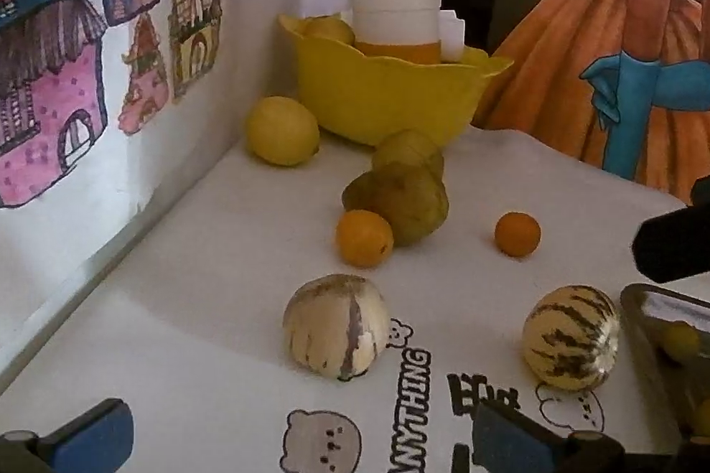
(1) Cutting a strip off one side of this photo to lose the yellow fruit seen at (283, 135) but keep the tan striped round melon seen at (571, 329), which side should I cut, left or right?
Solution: left
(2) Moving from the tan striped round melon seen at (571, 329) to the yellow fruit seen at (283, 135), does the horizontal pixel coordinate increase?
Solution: no
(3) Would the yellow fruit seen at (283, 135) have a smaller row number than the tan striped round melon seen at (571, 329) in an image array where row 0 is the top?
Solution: yes
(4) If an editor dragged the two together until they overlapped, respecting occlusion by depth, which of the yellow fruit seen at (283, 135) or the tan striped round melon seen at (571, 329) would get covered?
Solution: the yellow fruit
